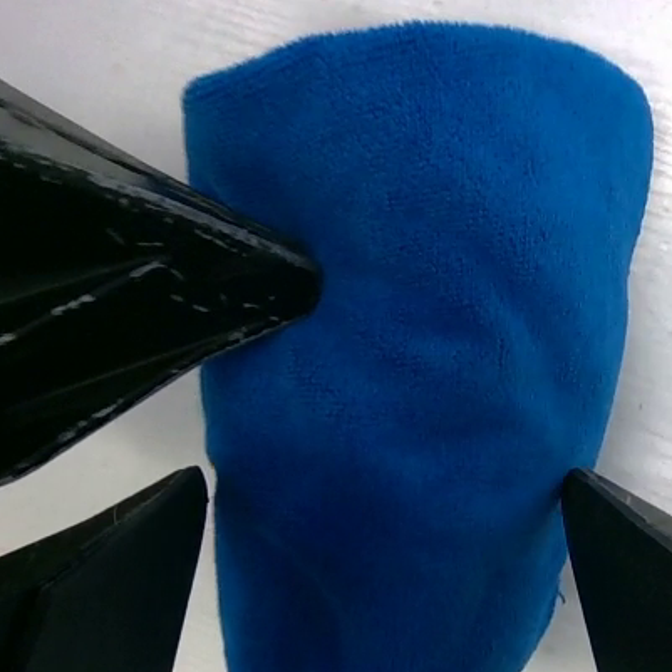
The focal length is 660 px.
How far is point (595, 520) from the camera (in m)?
0.13
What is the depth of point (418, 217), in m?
0.12
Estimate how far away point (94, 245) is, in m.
0.11
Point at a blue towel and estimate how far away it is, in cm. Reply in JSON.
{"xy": [460, 168], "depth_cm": 11.9}
